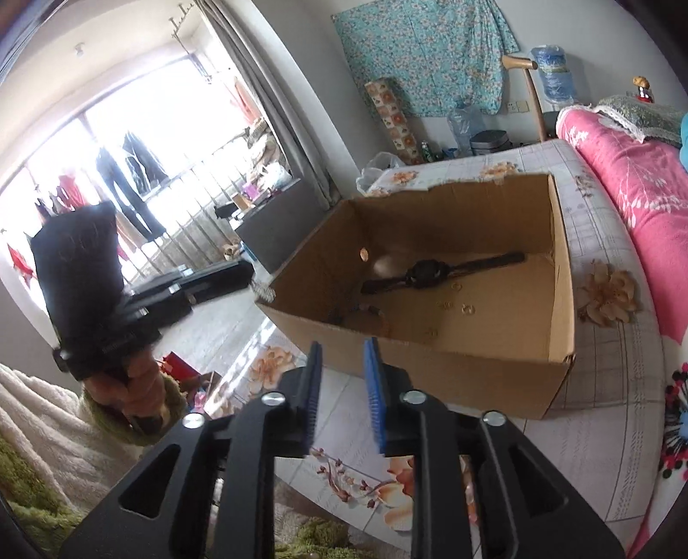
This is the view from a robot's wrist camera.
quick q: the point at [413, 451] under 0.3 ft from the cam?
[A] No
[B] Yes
[B] Yes
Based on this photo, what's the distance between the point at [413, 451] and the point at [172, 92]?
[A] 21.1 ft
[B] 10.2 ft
[B] 10.2 ft
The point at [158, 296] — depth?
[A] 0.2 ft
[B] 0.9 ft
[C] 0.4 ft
[C] 0.4 ft
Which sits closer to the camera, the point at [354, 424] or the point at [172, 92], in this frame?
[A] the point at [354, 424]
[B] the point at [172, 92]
[A] the point at [354, 424]
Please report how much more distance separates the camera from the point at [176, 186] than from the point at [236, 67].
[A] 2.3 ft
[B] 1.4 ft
[A] 2.3 ft
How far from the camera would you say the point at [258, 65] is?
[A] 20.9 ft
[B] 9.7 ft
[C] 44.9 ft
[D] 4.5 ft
[D] 4.5 ft
